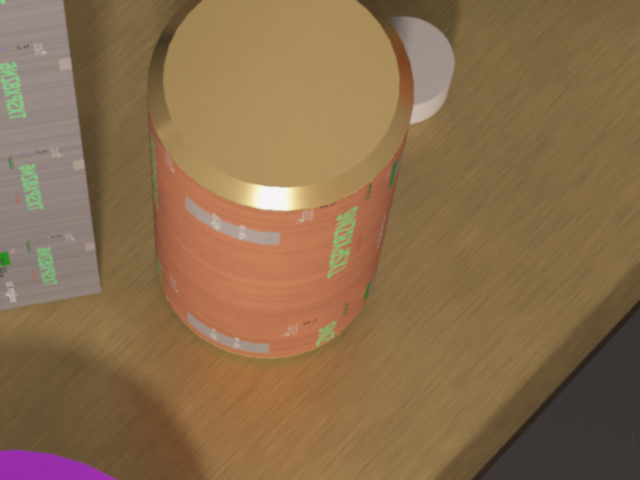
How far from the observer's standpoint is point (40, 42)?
0.46 meters

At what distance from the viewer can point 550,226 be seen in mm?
626

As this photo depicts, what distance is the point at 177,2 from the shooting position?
2.123 ft

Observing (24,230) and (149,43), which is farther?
(149,43)

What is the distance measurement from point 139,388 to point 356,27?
0.477ft

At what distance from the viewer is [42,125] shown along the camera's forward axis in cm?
49.5

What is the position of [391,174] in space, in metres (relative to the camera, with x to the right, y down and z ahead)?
(0.018, -0.016, 0.516)

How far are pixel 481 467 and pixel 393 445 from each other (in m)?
0.03

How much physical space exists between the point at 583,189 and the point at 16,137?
204mm

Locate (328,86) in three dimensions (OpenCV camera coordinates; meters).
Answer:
(0.002, -0.038, 0.504)

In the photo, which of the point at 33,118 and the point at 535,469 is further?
the point at 535,469

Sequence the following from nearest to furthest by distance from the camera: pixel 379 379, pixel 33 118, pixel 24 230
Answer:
pixel 33 118 → pixel 24 230 → pixel 379 379

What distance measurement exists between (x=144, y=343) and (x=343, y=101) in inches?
5.28

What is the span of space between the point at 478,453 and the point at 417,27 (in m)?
0.13

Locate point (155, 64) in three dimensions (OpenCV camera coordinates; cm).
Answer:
(-4.0, -4.3, 50.6)

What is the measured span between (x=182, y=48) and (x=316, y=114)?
37mm

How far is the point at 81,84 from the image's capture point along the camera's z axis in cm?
63.5

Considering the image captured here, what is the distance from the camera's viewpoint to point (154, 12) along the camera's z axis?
64.5 centimetres

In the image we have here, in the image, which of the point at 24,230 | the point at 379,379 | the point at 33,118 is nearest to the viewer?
the point at 33,118

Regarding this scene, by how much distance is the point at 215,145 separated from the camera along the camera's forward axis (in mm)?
496

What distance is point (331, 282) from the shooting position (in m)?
0.55

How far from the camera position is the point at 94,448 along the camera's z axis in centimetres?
59.3

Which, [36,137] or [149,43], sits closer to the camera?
[36,137]
